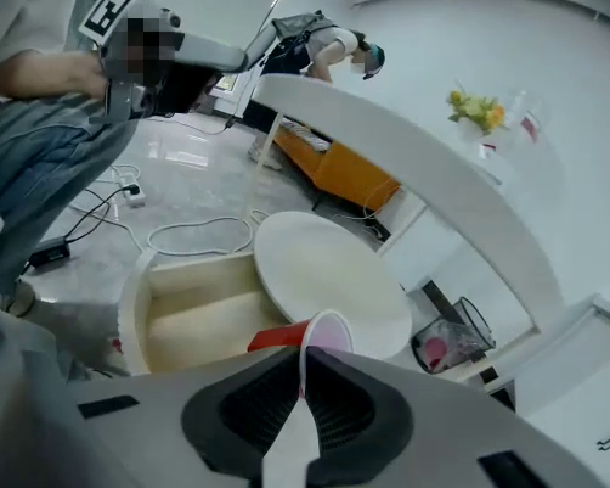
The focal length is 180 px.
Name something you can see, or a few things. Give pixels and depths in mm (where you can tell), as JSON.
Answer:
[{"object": "red cup", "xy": [299, 337]}, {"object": "open drawer", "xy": [198, 318], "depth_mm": 284}]

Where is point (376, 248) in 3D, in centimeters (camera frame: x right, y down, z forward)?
(48.3, 3.0, 120.8)

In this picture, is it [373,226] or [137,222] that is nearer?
[137,222]

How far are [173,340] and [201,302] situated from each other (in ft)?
0.283

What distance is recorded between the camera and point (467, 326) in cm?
47.4

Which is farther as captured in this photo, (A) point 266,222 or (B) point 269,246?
(A) point 266,222

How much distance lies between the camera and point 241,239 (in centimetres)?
63.6

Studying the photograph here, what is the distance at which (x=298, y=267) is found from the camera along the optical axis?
14.70 inches

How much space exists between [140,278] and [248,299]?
0.685 feet

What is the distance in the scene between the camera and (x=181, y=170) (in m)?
0.789

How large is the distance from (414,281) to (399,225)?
0.532m

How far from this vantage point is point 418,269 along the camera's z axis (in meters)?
0.870

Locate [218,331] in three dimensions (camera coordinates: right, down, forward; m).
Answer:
(-0.153, 0.152, 0.285)

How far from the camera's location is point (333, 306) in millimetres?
338

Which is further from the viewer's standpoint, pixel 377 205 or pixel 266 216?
pixel 377 205

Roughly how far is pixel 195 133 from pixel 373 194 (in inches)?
60.56

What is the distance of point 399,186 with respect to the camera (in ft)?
4.181

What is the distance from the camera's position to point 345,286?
416 millimetres
